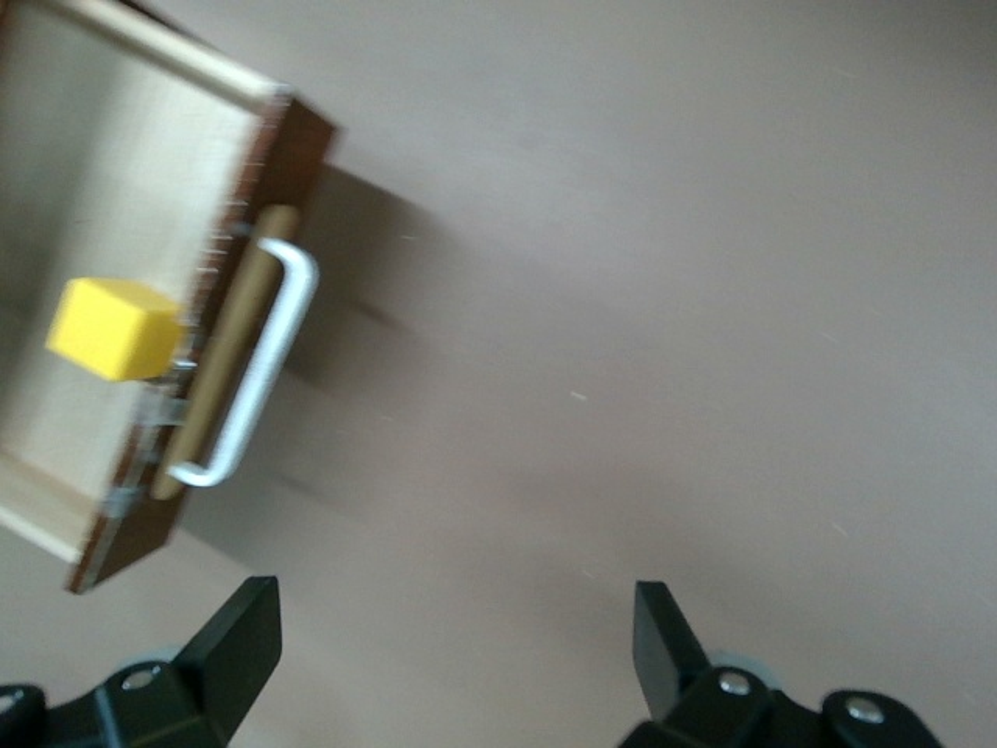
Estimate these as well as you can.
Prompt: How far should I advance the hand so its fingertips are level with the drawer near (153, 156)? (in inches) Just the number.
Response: 10.1

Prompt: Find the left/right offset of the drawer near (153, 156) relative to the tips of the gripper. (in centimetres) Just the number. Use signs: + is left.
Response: 21.8

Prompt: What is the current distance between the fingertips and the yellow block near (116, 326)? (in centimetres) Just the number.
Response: 31.2

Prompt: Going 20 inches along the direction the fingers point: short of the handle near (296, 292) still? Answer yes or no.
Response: no

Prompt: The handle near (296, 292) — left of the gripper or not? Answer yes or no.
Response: yes

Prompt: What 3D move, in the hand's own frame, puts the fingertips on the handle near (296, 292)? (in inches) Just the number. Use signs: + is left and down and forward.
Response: [4.4, -3.4, 8.4]

